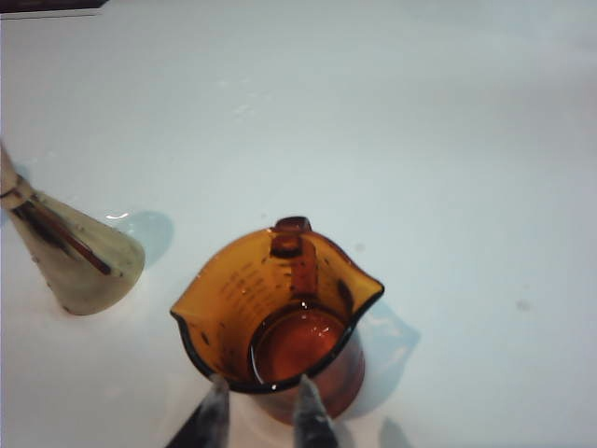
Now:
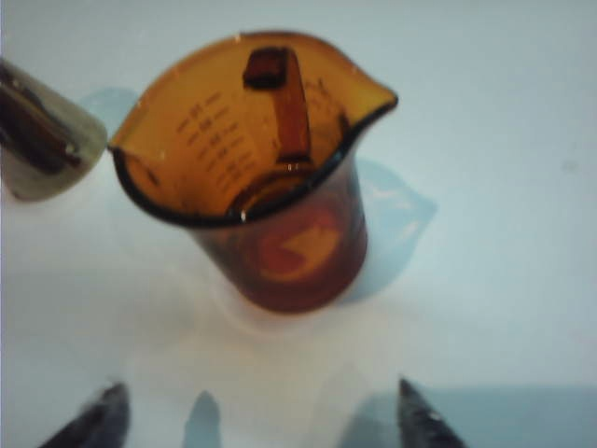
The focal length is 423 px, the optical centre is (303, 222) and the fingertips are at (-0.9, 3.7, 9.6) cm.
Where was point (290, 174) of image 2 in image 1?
[302, 308]
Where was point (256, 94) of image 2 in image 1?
[279, 260]
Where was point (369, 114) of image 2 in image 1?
[367, 300]
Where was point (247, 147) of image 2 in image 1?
[269, 292]
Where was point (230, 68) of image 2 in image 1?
[260, 247]
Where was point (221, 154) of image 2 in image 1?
[250, 299]
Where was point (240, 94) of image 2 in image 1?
[266, 261]
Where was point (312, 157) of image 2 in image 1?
[319, 297]
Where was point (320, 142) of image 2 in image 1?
[326, 292]
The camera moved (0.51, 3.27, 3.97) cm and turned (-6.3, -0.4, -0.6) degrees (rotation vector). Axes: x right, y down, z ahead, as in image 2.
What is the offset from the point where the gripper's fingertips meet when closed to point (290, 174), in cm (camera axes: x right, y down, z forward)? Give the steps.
Match in image 1: (302, 308)
Lens distortion: small
Corrected for the turn = (302, 308) rotated by (6.3, 0.4, 0.6) degrees = (304, 260)
Shift in y = 260 - 174 = 86 px
Pixels from centre = 260 - 222 = 38 px
Depth = (focal length * move down - pixels from centre * move ahead) / shift = (423 * 3.27 - 38 * 3.97) / 86 = (1383.21 - 150.86) / 86 = 1232.35 / 86 = 14.3 cm
Right of the camera = (x - centre x) * depth / focal length = (290 - 303) * 14.3 / 423 = -0.4 cm
Down from the camera = (y - centre y) * depth / focal length = (174 - 222) * 14.3 / 423 = -1.6 cm
From the fingertips = (right, down, depth) - fingertips = (-0.4, -1.6, 14.3) - (-0.9, 3.7, 9.6) = (0.5, -5.3, 4.7) cm
Between the fingers? no
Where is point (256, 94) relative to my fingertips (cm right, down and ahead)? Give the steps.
Match in image 1: (279, 260)
Lens distortion: small
Corrected for the turn = (279, 260) rotated by (6.3, 0.4, 0.6) degrees = (282, 213)
Shift in y = 213 - 94 = 119 px
Pixels from centre = 213 - 222 = -9 px
Depth = (focal length * move down - pixels from centre * move ahead) / shift = (423 * 3.27 - (-9) * 3.97) / 119 = (1383.21 - (-35.73)) / 119 = 1418.94 / 119 = 11.9 cm
Right of the camera = (x - centre x) * depth / focal length = (256 - 303) * 11.9 / 423 = -1.3 cm
Down from the camera = (y - centre y) * depth / focal length = (94 - 222) * 11.9 / 423 = -3.6 cm
From the fingertips = (right, down, depth) - fingertips = (-1.3, -3.6, 11.9) - (-0.9, 3.7, 9.6) = (-0.4, -7.3, 2.3) cm
Between the fingers? no
